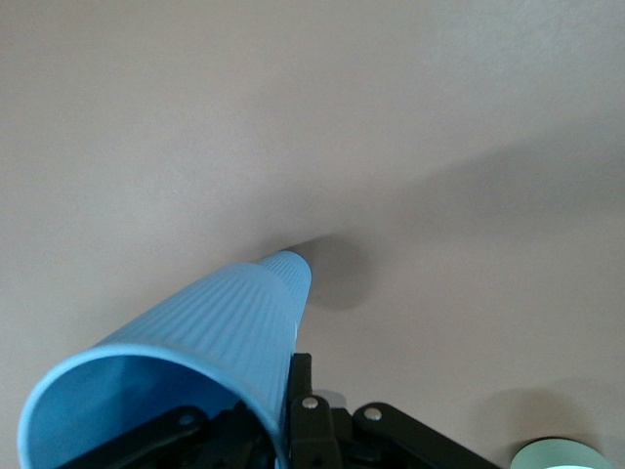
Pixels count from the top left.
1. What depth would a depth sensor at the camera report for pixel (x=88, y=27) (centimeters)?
About 37.0 cm
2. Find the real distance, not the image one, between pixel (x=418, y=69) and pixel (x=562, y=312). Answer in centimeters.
About 26.4 cm
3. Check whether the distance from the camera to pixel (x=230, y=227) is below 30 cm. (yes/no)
No
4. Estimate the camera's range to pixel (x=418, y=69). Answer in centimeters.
About 32.3 cm
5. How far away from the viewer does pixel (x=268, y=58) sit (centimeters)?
About 34.5 cm
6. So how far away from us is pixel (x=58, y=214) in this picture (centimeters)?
About 44.7 cm
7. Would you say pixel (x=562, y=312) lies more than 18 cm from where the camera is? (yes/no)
Yes
